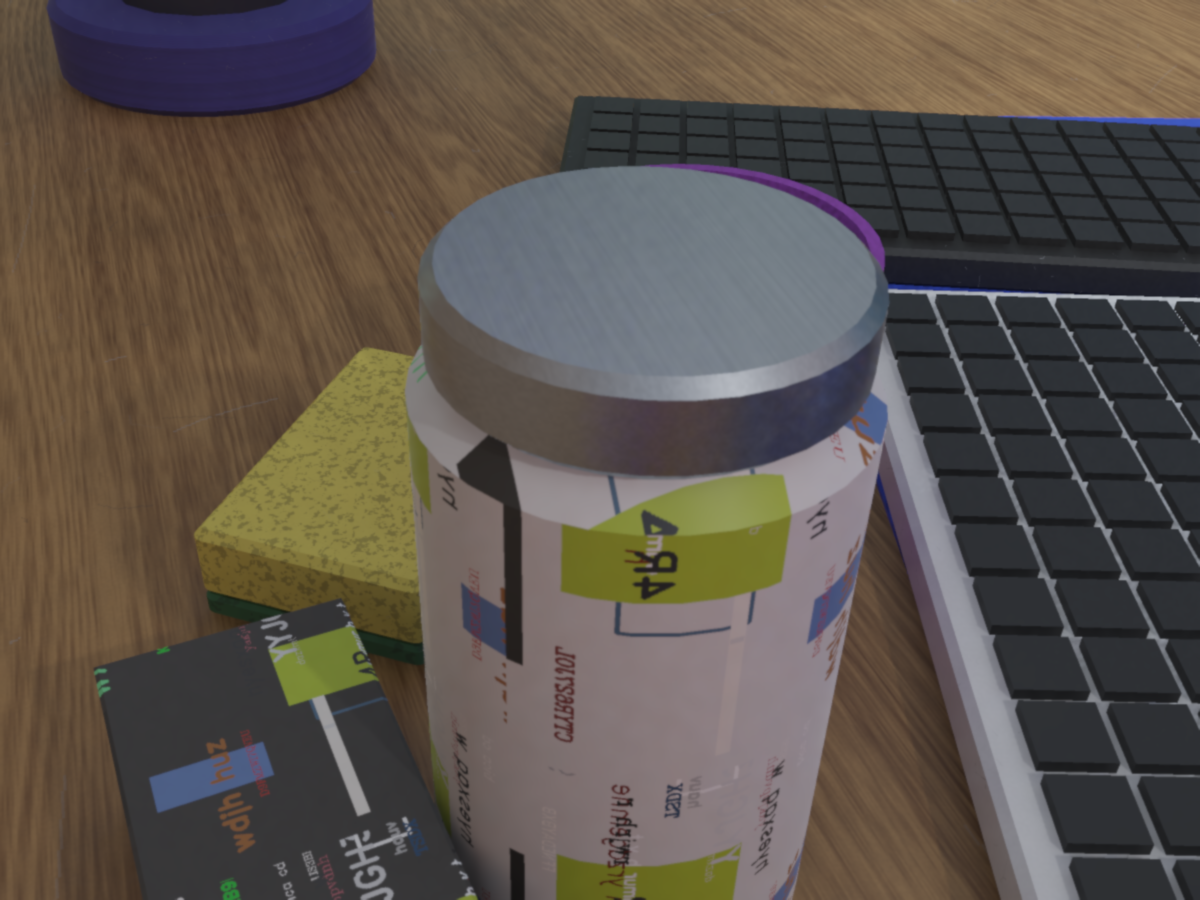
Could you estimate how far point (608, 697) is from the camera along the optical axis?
172mm

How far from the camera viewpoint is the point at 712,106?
0.523 metres

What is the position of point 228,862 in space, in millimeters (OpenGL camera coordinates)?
(-59, -65, -201)

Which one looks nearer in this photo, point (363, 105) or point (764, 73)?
point (363, 105)

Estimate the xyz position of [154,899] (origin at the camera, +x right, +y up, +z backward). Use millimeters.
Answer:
(-68, -69, -196)

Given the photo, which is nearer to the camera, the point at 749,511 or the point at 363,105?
the point at 749,511

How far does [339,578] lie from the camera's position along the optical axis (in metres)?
0.279

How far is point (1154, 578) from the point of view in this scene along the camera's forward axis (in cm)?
29.6

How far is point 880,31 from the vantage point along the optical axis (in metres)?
0.664

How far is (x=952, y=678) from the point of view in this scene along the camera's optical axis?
27.5 cm

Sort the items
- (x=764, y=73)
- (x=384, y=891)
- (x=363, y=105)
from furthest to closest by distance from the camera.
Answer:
(x=764, y=73) > (x=363, y=105) > (x=384, y=891)

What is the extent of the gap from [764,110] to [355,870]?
1.295 ft

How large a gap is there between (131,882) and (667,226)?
16.3 centimetres

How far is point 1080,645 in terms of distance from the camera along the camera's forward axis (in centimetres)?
27.8

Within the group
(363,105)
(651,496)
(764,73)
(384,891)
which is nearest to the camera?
(651,496)

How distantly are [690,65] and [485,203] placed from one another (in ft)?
1.514

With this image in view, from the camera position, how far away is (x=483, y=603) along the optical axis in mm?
172

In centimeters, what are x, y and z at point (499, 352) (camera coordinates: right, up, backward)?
(-1.2, 1.2, -15.2)

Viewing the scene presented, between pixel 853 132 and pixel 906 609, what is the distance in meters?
0.257

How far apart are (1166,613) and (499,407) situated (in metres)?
0.194

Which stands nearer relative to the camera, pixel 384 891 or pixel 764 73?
pixel 384 891

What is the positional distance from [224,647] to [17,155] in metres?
0.349

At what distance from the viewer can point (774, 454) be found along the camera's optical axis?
6.11 inches
